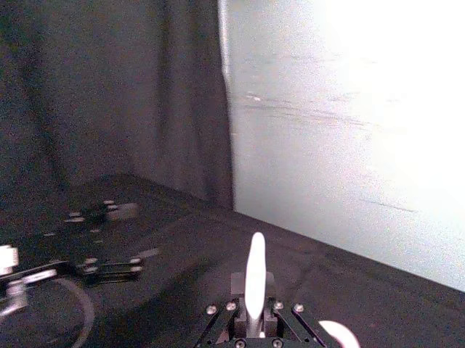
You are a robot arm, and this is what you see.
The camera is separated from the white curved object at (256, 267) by 13 cm.
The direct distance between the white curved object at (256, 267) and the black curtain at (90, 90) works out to 70 cm.
